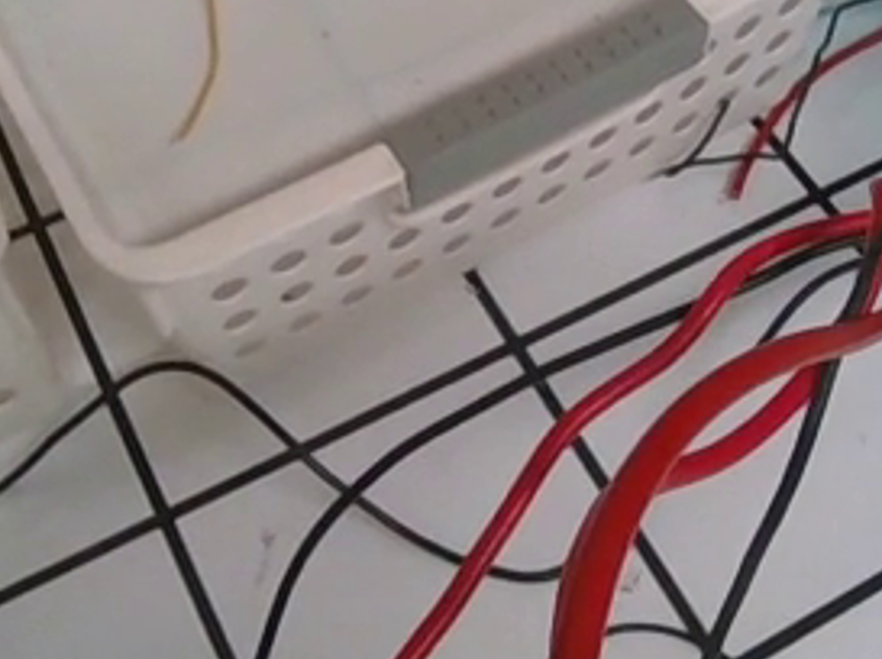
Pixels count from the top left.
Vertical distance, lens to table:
30.0 cm
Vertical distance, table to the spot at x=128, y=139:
0.0 cm
